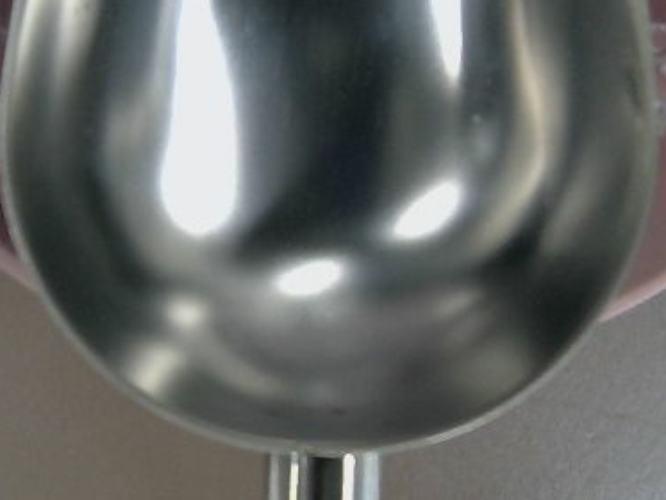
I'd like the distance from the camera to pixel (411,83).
0.137 meters
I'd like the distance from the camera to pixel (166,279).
0.130 meters
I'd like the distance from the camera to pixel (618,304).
0.170 meters
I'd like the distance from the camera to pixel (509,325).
0.138 meters
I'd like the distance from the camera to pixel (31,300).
0.239 meters
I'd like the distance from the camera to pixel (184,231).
0.131 meters
